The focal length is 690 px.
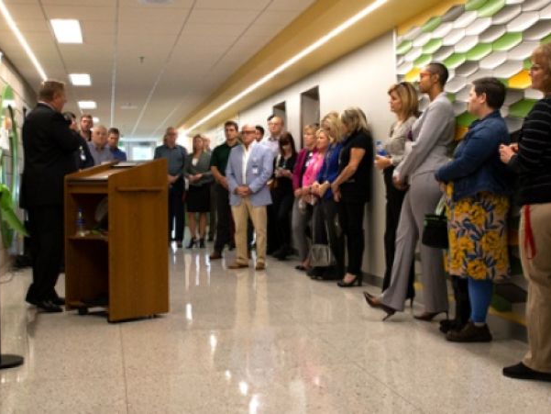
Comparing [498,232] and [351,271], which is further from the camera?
[351,271]

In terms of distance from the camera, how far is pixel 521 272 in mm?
3898

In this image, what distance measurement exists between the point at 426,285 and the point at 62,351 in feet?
7.39

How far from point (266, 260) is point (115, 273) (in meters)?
3.85

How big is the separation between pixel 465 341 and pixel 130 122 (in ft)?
54.0

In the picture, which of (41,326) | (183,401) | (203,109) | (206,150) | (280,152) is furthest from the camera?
(203,109)

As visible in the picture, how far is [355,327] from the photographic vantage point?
434 centimetres

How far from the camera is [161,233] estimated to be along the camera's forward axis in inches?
181

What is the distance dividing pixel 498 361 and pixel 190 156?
6590mm

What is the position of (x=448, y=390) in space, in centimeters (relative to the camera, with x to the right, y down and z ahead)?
(75, 80, 304)

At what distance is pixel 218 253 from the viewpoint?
8.09 m

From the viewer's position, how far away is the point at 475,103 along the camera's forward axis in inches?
150

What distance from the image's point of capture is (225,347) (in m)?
3.83

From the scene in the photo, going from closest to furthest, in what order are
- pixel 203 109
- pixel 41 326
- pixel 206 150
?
pixel 41 326, pixel 206 150, pixel 203 109

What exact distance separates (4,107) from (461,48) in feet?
17.3

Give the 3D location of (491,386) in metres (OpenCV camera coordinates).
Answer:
(0.96, 0.80, 3.11)

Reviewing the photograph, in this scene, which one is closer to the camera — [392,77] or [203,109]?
[392,77]

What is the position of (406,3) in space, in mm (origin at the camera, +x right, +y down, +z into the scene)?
(979, -1521, 5203)

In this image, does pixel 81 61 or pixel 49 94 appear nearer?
pixel 49 94

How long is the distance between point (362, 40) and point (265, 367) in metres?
4.06

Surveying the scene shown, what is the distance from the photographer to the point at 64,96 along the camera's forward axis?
5.08 metres

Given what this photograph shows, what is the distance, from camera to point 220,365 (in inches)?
135

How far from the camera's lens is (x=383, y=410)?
2.77 metres
